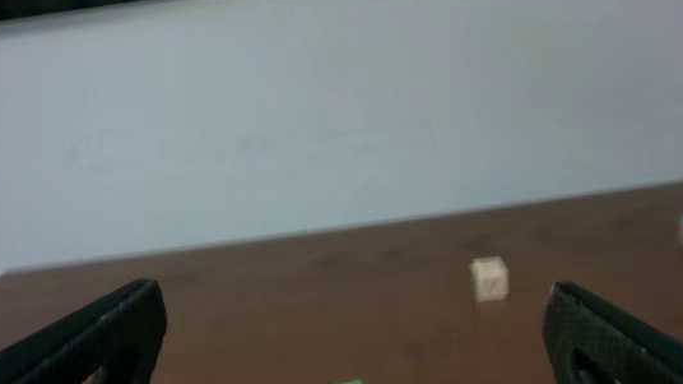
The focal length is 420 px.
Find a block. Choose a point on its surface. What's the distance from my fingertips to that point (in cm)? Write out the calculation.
Where the fingertips would meet: at (346, 301), depth: about 9.5 cm
Block: at (488, 268), depth: about 44.4 cm
Forward = object depth - fingertip depth = 44.4 - 9.5 = 34.9 cm
Right of the fingertips: about 14.9 cm
Down from the fingertips: about 8.9 cm
Straight-line distance = sqrt(forward^2 + right^2 + down^2) = sqrt(34.9^2 + 14.9^2 + 8.9^2) = 39.0 cm
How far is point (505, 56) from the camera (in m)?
0.629
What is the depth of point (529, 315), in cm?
41.1
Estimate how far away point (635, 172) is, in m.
0.674
